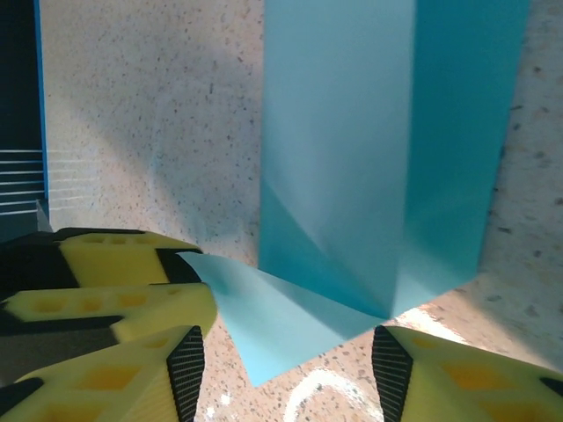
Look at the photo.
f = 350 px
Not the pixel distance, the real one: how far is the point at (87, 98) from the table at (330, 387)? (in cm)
33.7
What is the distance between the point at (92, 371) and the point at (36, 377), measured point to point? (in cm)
0.9
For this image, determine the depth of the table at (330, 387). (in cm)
14.8
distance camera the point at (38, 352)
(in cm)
9.3
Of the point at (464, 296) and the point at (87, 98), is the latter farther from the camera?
Yep
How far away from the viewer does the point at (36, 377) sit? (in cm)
6.4
